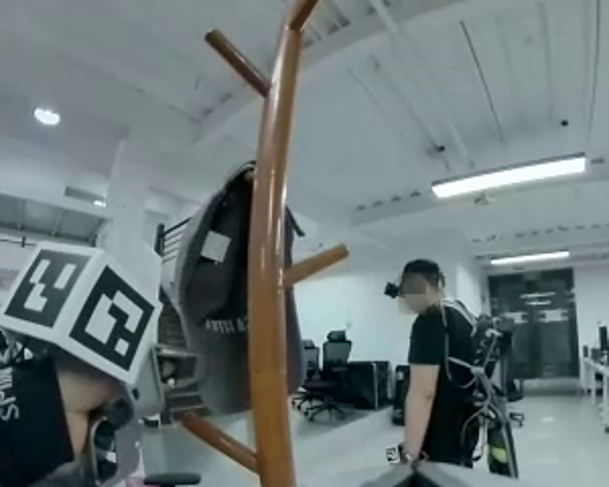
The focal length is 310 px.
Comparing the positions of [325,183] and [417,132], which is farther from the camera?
[325,183]

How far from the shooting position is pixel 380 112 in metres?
2.152

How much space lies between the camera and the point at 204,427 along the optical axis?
25.8 cm

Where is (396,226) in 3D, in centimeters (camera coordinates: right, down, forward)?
(116.9, -25.0, 390.7)

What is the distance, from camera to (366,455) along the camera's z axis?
2.771m

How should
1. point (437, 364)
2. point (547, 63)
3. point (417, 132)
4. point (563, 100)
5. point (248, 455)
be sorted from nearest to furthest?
point (248, 455) → point (437, 364) → point (547, 63) → point (563, 100) → point (417, 132)

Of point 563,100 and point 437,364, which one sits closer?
point 437,364

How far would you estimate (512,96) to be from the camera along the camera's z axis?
170.2cm

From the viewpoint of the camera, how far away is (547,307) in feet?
11.532

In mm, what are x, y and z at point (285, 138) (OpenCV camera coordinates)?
(-22, -106, 326)

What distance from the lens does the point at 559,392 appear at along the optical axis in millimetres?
3213

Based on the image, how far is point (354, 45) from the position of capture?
1.464 m

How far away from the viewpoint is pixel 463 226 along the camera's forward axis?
146.23 inches

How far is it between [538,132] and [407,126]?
104.7 centimetres

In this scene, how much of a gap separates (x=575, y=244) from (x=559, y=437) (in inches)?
103.61

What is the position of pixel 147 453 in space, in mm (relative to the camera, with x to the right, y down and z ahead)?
(-1773, 1987, 2759)

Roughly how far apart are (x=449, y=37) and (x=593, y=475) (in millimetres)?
3318

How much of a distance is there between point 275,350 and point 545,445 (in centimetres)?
342.3

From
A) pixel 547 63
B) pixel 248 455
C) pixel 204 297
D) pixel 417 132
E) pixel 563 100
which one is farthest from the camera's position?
pixel 417 132

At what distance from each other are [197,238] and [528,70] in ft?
6.944

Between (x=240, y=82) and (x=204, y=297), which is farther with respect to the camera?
(x=240, y=82)

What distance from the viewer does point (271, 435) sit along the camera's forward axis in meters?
0.234

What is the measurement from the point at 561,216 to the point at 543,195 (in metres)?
0.735
